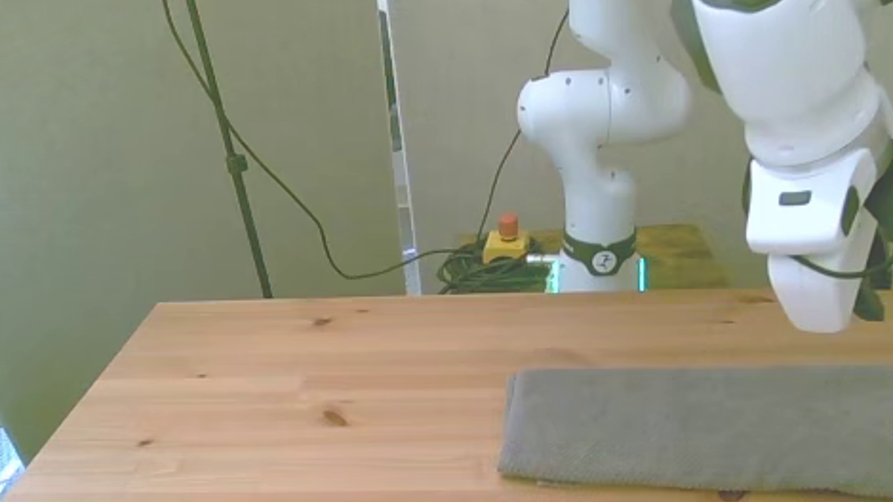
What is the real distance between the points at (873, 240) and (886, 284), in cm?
5.9
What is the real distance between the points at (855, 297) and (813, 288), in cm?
12.9
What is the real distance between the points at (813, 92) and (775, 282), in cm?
13.4
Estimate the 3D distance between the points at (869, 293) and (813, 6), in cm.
26.7
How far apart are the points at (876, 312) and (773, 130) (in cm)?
23.3
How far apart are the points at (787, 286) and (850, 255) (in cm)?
5.8
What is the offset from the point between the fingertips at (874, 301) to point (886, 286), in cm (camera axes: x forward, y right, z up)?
-0.6, 0.7, 1.3
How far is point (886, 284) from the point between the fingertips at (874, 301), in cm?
1.7
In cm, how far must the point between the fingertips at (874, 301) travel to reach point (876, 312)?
2.4
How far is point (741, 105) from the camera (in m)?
0.480
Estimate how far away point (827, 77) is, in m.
0.447
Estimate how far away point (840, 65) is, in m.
0.445
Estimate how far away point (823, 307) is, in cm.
52.5
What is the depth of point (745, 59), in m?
0.446
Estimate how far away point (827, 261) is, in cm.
50.3
